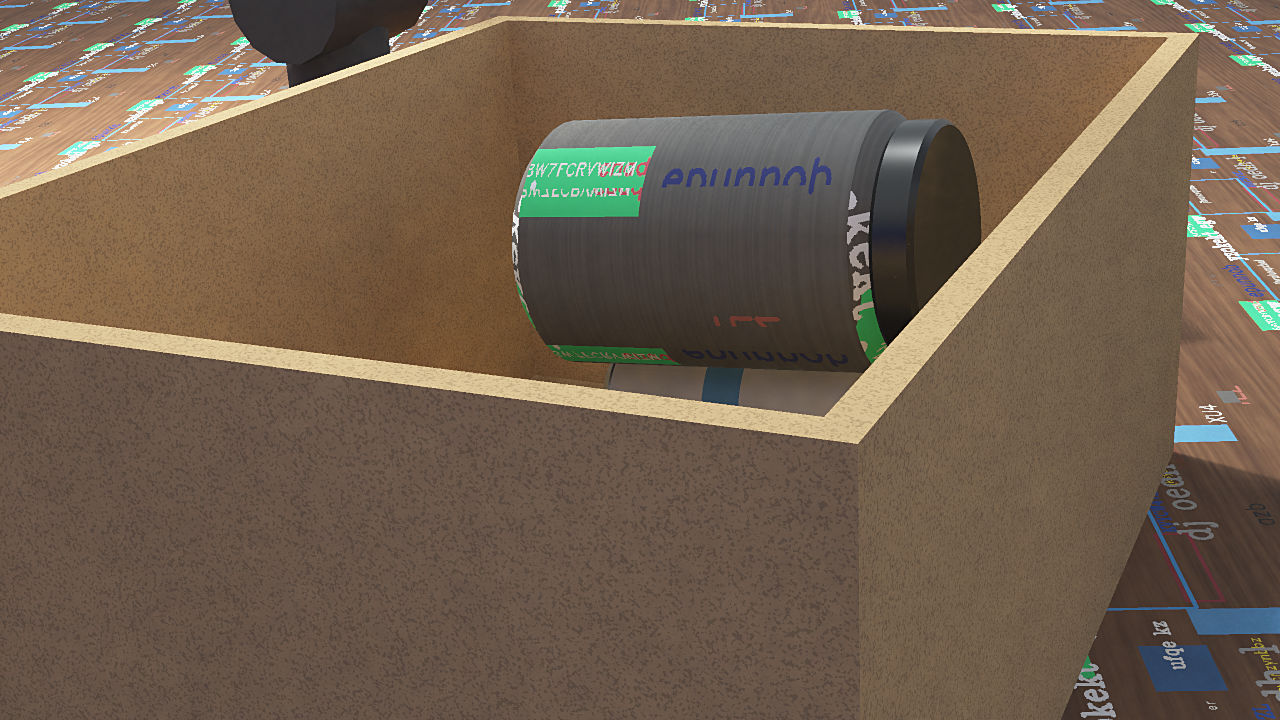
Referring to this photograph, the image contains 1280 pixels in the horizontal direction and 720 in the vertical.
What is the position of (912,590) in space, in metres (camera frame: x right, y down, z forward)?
(0.055, 0.046, 0.341)

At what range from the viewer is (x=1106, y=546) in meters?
0.560

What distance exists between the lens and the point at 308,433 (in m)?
0.351

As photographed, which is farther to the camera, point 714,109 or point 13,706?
point 714,109

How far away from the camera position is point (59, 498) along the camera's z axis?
39.1 cm

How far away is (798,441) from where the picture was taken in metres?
0.301

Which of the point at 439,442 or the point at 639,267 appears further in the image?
the point at 639,267

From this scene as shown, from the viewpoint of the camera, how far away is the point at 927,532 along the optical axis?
347 millimetres

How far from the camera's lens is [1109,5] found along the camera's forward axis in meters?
1.686

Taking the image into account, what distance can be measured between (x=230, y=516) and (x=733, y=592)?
0.118m

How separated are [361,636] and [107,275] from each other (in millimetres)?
221

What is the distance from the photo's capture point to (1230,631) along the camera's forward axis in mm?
558

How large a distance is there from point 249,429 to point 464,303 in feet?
1.252

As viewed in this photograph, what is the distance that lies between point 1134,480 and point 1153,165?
0.114 m

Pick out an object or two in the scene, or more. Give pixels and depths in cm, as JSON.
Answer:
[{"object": "jar", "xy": [741, 236], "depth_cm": 54.8}]

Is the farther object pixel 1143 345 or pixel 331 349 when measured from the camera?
pixel 331 349

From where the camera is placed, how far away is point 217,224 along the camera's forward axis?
582mm

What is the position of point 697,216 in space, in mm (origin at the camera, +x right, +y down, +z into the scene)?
(19, -47, 556)
